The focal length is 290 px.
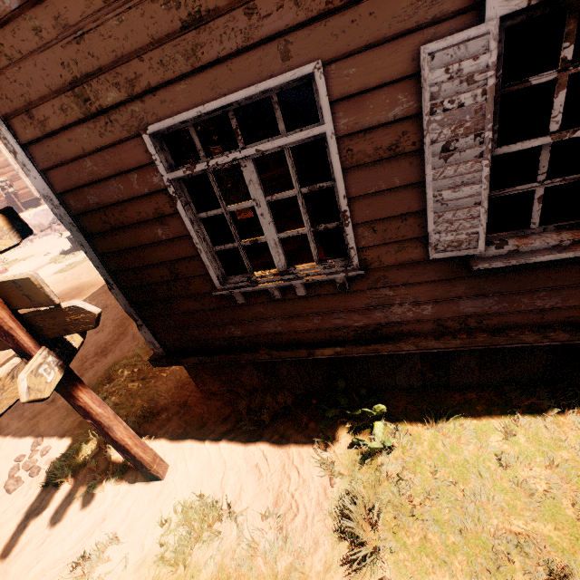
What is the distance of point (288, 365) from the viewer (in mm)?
3623

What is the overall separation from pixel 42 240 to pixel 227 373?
28542 millimetres

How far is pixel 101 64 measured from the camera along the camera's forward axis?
202 centimetres

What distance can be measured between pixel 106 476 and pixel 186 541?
1.56 m

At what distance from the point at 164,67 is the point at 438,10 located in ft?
5.57

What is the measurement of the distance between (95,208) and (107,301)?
7.24 meters

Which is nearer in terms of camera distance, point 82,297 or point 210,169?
point 210,169

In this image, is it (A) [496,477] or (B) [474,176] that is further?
(A) [496,477]

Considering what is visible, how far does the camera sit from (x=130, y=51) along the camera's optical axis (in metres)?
1.94

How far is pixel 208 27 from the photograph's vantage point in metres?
1.81

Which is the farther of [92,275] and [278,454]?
[92,275]

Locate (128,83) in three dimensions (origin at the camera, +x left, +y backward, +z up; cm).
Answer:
(115, -206, 147)

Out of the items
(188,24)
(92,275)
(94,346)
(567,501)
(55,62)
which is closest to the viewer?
(188,24)

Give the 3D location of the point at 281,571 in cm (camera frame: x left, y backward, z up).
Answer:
(7, -239, -232)

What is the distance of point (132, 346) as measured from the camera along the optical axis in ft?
20.3

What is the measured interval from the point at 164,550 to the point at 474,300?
12.0 feet

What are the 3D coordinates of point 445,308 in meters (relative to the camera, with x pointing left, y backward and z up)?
(-1.40, -2.61, -0.17)

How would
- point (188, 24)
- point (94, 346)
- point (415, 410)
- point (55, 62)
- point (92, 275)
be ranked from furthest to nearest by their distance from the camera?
point (92, 275)
point (94, 346)
point (415, 410)
point (55, 62)
point (188, 24)

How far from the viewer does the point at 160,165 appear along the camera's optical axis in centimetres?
232

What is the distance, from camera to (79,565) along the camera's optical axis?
277 cm

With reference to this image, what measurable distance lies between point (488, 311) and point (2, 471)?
267 inches

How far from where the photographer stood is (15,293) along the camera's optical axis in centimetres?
208

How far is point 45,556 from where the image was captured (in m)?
3.02
